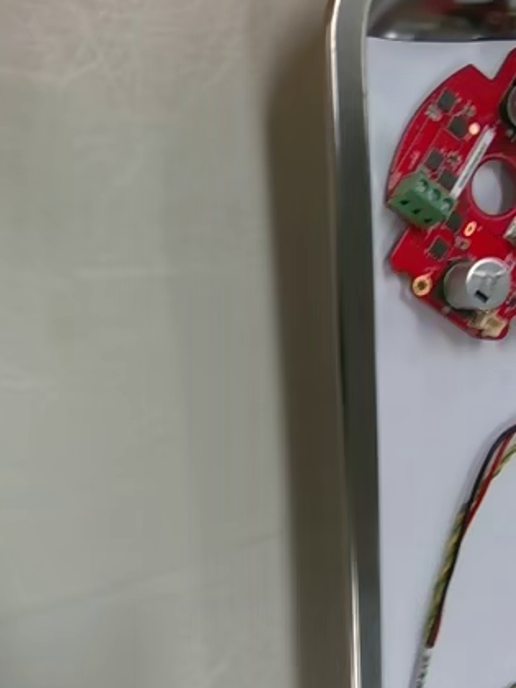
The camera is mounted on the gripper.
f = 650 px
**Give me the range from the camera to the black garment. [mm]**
I can't find the black garment in this picture.

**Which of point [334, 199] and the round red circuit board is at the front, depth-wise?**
Point [334, 199]

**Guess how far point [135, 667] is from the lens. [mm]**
203 mm

